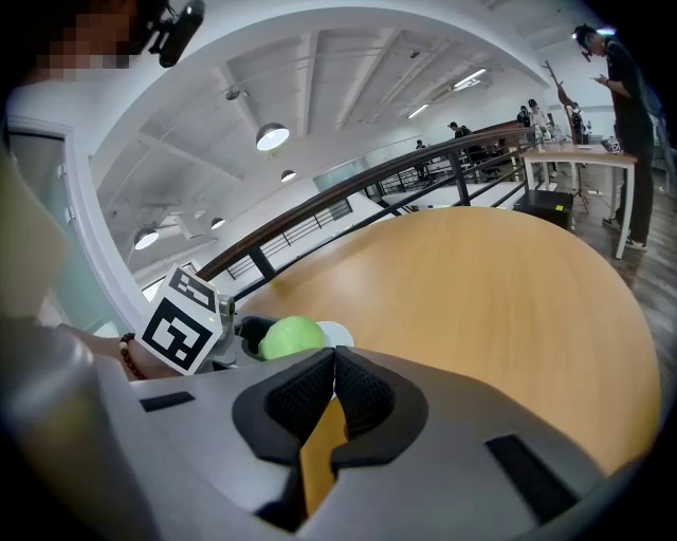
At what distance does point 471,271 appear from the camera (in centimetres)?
21.5

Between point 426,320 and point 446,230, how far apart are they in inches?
10.98

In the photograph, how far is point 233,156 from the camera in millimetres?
3641

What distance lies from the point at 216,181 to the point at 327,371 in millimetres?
6226

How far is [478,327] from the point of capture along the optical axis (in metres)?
0.144

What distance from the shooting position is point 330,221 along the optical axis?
5621mm

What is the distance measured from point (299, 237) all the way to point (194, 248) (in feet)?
12.998

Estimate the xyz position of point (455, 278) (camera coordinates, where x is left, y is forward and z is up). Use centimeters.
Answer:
(-18.7, 22.3, -1.7)

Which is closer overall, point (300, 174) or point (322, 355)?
point (322, 355)

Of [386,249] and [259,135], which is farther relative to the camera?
[259,135]

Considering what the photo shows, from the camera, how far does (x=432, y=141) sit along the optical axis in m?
5.283

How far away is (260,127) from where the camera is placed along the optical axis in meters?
3.222

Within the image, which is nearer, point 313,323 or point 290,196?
point 313,323

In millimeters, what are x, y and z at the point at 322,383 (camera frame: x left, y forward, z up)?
(10, 82, -68)

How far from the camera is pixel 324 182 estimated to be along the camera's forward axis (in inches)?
220.47

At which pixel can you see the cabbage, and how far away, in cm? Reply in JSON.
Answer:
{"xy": [292, 336], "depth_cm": 18.5}

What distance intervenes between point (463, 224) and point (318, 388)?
0.457 metres

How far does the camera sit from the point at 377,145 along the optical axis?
5498 millimetres
